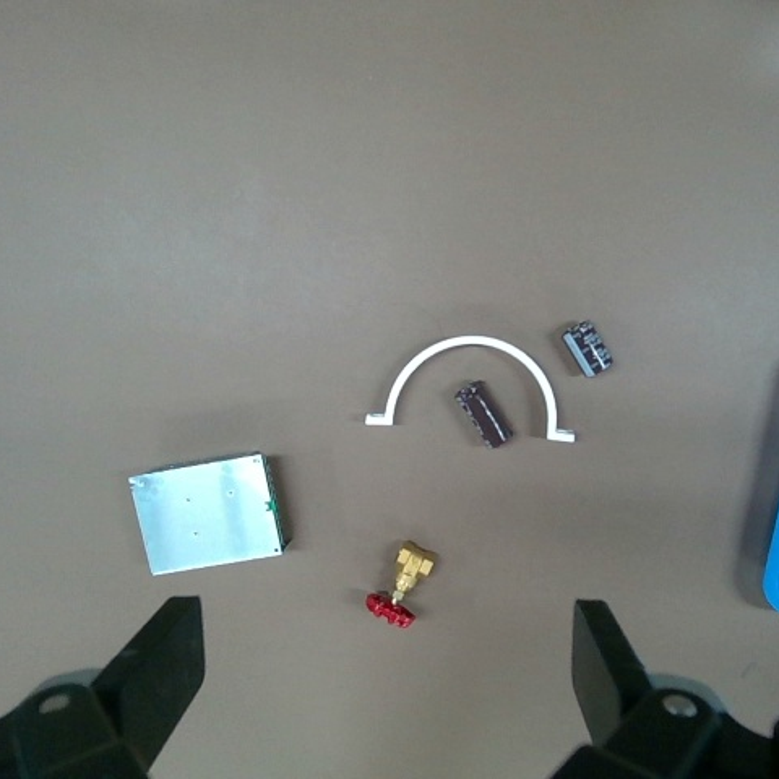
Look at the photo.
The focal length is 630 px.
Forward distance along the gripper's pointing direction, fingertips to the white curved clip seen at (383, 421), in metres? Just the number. 0.43
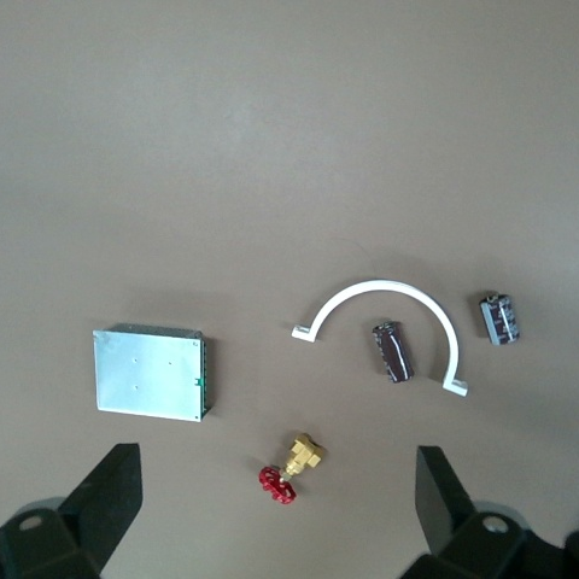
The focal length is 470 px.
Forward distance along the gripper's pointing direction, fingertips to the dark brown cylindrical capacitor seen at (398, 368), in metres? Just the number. 0.34
